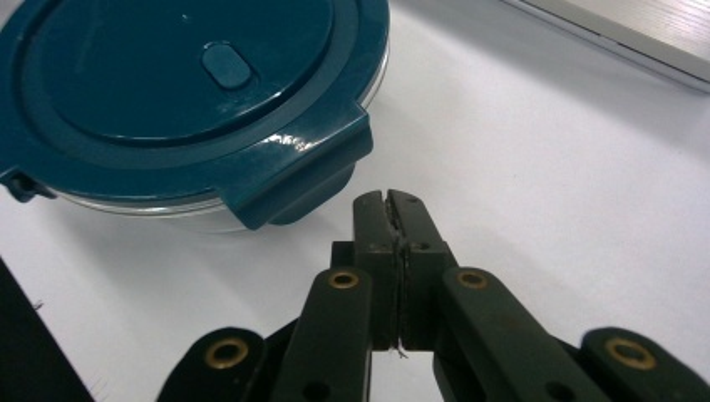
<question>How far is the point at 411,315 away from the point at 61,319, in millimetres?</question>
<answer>Roughly 164 mm.</answer>
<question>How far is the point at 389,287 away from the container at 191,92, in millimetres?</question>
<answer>Roughly 91 mm.</answer>
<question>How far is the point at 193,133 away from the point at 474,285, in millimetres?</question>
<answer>Roughly 92 mm.</answer>
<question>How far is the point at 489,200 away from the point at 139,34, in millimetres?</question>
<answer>Roughly 160 mm.</answer>
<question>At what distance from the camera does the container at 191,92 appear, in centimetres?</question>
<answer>Roughly 11.9 cm from the viewpoint.</answer>
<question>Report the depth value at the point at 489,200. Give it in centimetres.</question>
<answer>About 17.2 cm from the camera.</answer>
